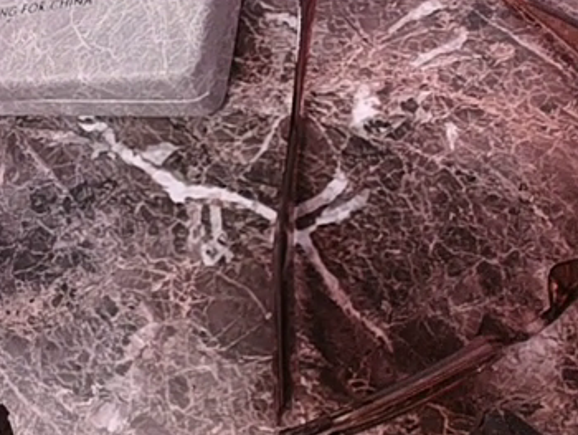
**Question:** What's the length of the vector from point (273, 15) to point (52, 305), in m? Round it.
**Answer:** 0.14 metres.

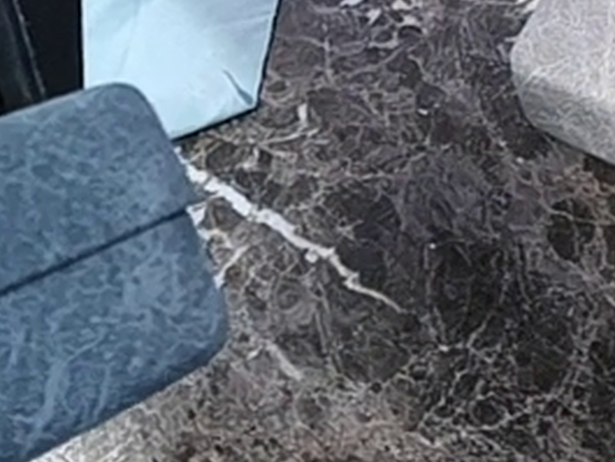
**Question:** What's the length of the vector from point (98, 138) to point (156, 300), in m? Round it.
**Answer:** 0.02 metres.

